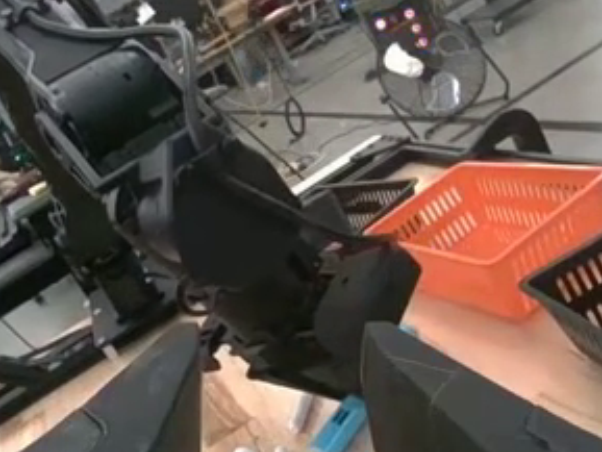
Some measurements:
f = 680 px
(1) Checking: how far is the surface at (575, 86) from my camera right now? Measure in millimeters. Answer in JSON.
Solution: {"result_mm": 3251}
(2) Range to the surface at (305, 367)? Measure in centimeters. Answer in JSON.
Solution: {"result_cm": 39.5}
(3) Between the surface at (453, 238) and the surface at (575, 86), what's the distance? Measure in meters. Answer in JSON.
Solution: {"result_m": 2.970}
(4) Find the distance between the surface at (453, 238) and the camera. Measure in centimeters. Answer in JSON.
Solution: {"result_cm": 57.6}
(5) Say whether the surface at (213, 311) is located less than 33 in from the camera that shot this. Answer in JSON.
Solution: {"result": true}
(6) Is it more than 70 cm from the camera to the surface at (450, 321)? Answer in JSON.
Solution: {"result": false}
